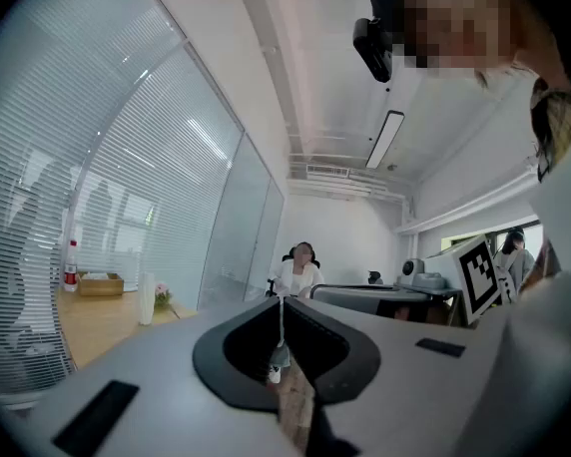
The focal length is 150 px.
Prompt: Please tell me the depth of pixel 231,286 as seen from the camera. Give it in m.
Response: About 1.76 m

Prompt: What is the distance between the camera and pixel 226,158? Give it in m.
Response: About 1.35 m

Prompt: Give the depth of pixel 312,162 relative to the camera. Give it in m.
Response: About 3.35 m

Prompt: Let me know the depth of pixel 195,124. Give it in m.
Response: About 0.90 m

Prompt: Give an estimate of the distance between pixel 312,162 and pixel 325,148. Give it in m.
Response: About 0.46 m

Prompt: Report the depth value at pixel 327,92. Give it in m.
Response: About 1.78 m

Prompt: Which has more distance from the camera: pixel 325,148 or pixel 242,260?
Response: Pixel 325,148

Prompt: Report the point-to-point distance between pixel 226,158 and pixel 195,124. Give it in m.
Response: About 0.46 m

